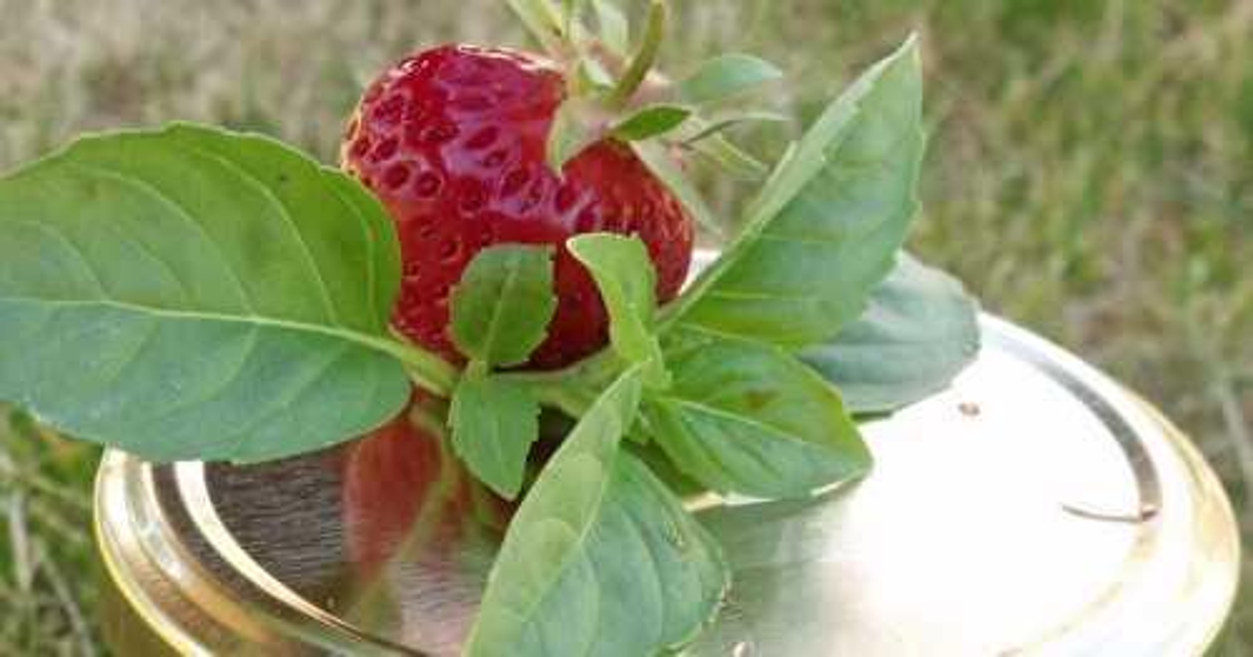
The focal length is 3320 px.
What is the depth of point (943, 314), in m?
0.276
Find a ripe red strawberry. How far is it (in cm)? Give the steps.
Position in the image: (499, 189)
Edges: (367, 94), (662, 302)
Size in pixels = sqrt((662 - 367)^2 + (302 - 94)^2) = 361 px
Actual size ≈ 2.7 cm
Depth = focal length * actual size / size in pixels = 3320 * 2.7 / 361 = 24.8 cm
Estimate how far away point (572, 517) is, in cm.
21.9
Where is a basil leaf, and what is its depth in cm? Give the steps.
Position in the image: (823, 219)
Edges: (740, 334), (915, 46)
Size in pixels = sqrt((915 - 740)^2 + (334 - 46)^2) = 337 px
Actual size ≈ 2.5 cm
Depth = focal length * actual size / size in pixels = 3320 * 2.5 / 337 = 24.6 cm
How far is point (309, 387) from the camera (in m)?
0.238
